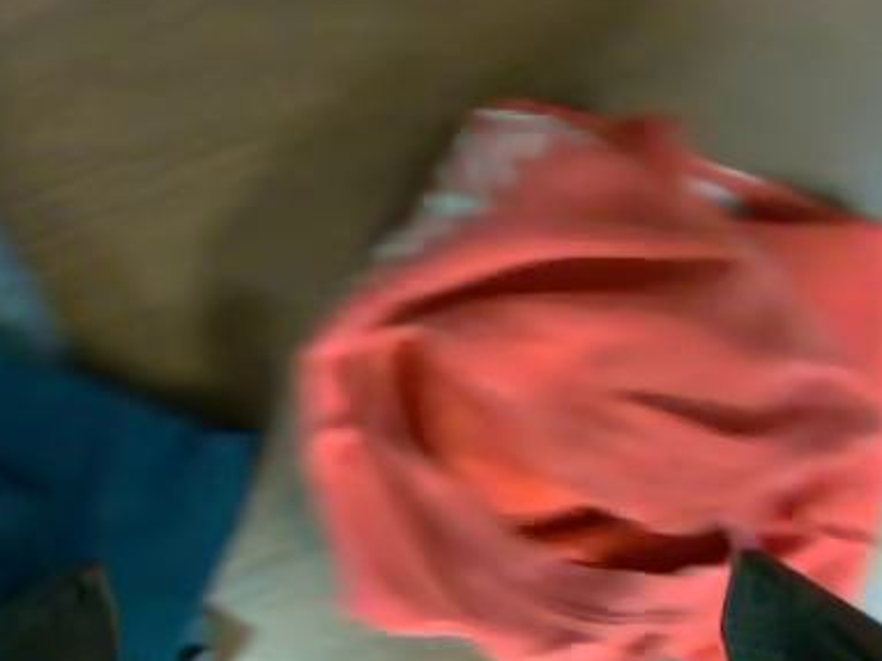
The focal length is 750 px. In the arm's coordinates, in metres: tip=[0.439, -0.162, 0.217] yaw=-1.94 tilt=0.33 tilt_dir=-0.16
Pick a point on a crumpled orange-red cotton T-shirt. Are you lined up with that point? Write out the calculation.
Crumpled orange-red cotton T-shirt: pixel (611, 394)
Spot straight below the gripper: (454, 371)
Error right in the picture ≈ 0.049 m
Error up in the picture ≈ -0.005 m
Picture right, in the arm's axes = (cos(yaw), sin(yaw)) = (cos(-1.94), sin(-1.94)) = (-0.361, -0.933)
Picture up, in the arm's axes = (-sin(yaw), cos(yaw)) = (0.933, -0.361)
Move = error right × picture right + error up × picture up = 0.049 × (-0.361, -0.933) + (-0.005) × (0.933, -0.361) = (-0.022, -0.044) m
New position = tip + move = (0.439, -0.162) + (-0.022, -0.044) = (0.417, -0.206) m
Length of the move = √((-0.022)² + (-0.044)²) = 0.049 m
Lined up (within 0.02 m)? 0.049 ≥ 0.02, so no
